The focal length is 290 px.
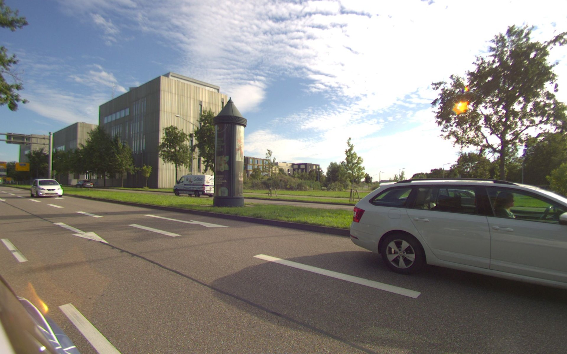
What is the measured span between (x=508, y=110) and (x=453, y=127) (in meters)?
4.18

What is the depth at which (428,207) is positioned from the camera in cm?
451

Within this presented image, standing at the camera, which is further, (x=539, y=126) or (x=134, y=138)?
(x=134, y=138)

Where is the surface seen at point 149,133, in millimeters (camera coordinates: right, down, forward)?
(-28842, -9109, 65418)

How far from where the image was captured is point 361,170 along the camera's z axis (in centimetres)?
2422

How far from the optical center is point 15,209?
50.0 ft

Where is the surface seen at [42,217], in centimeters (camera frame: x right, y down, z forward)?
(-955, 162, 1191)

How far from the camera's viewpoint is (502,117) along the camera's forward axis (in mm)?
18262

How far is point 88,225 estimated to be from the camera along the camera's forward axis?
978 cm

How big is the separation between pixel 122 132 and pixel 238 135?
2867 inches

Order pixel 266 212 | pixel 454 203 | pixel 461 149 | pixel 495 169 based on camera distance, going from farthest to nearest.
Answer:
pixel 461 149, pixel 495 169, pixel 266 212, pixel 454 203

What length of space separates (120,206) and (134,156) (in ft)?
195

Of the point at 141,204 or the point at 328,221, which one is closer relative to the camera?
the point at 328,221

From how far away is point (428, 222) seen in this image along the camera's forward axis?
432cm

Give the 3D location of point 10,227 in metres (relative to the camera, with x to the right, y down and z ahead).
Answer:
(-8.53, 1.60, 9.36)

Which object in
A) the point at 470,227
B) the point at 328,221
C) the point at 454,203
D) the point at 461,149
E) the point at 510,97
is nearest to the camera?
the point at 470,227

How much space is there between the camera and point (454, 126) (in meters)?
19.8

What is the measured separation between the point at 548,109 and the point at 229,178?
1840 cm

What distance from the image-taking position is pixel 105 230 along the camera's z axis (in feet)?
28.7

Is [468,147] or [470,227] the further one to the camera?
[468,147]

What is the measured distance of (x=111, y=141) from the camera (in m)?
65.0

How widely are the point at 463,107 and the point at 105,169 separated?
62.3 meters

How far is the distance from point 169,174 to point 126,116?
2363 centimetres
